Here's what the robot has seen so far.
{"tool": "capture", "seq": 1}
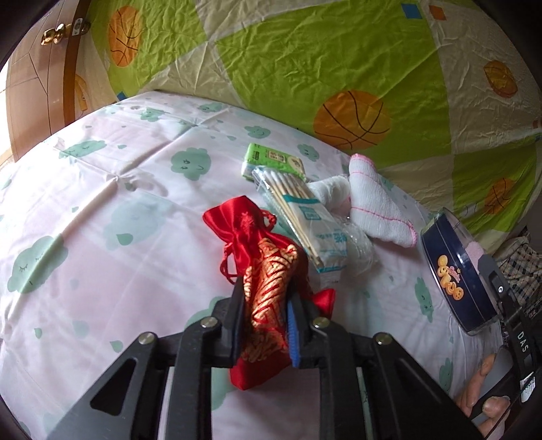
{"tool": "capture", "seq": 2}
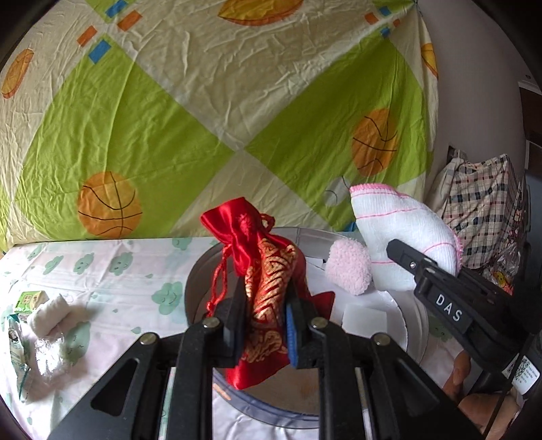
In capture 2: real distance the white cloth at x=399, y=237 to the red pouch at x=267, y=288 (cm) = 13.1
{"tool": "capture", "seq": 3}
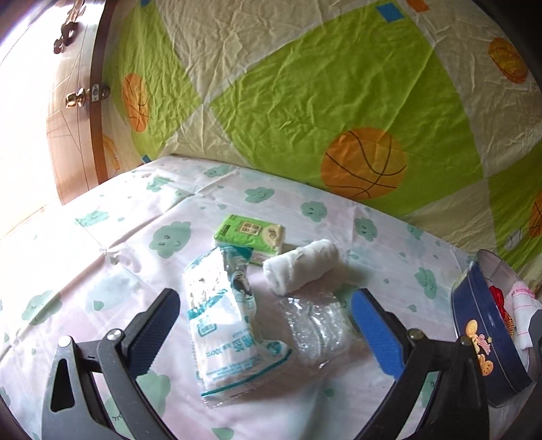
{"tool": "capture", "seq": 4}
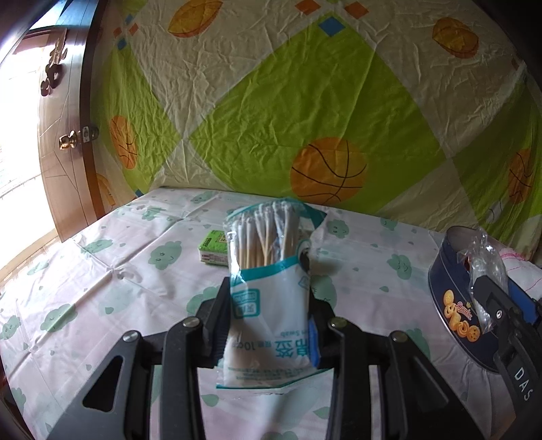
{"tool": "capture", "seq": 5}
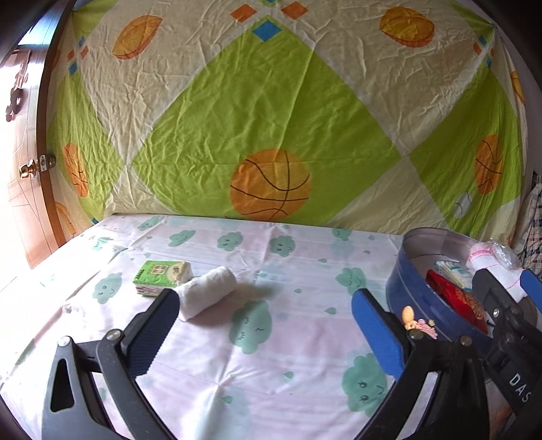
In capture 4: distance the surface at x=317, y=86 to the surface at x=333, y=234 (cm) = 26.3
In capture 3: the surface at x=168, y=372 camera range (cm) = 11.3
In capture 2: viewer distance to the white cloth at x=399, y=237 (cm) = 15.2
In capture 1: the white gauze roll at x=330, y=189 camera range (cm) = 20.4
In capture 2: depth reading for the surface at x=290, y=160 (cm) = 37.4
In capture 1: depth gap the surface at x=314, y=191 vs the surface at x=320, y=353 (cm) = 12.8
